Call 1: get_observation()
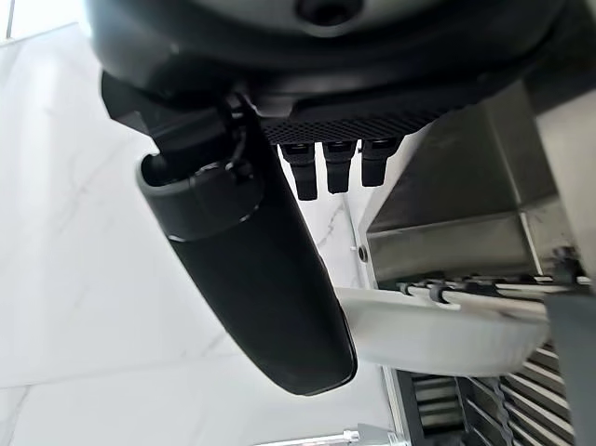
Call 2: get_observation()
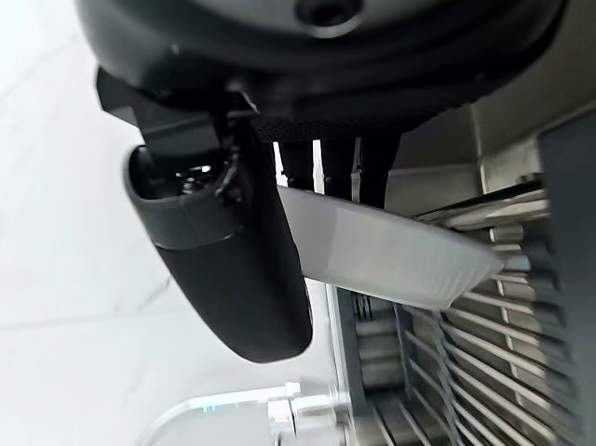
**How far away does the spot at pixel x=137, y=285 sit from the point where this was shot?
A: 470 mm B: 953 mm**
A

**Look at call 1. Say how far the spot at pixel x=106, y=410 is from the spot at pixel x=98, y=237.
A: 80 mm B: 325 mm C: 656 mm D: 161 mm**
B

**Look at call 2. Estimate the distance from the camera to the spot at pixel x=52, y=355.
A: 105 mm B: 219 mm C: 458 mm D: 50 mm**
C

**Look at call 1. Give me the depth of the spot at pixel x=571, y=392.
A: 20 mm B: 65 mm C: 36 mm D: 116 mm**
B

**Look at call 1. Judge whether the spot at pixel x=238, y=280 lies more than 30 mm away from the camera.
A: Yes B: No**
A

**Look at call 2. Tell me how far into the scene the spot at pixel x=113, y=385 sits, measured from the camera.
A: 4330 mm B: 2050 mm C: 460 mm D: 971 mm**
C

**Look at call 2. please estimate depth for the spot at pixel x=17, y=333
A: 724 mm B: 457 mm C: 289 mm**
B

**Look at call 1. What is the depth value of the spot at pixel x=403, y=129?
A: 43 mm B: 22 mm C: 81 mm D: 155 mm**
C

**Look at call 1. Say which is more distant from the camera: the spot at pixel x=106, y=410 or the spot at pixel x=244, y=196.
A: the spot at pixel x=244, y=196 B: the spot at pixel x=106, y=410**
B

